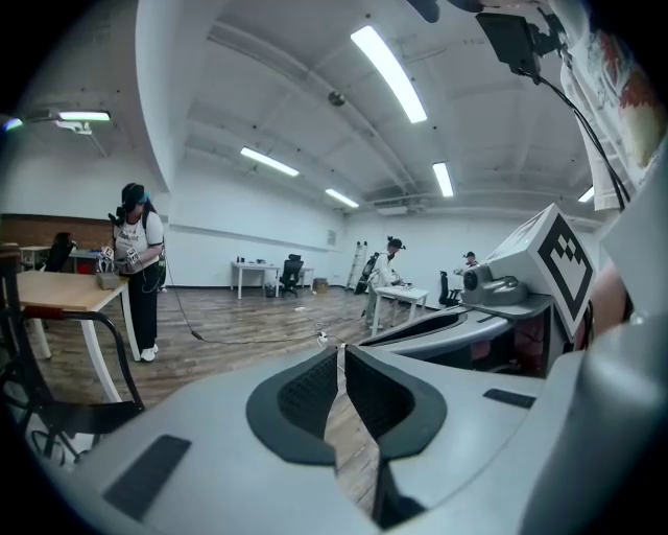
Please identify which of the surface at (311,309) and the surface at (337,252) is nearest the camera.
the surface at (311,309)
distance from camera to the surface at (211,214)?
about 315 centimeters
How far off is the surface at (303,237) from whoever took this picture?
about 517 centimeters
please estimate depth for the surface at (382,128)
about 229 centimeters
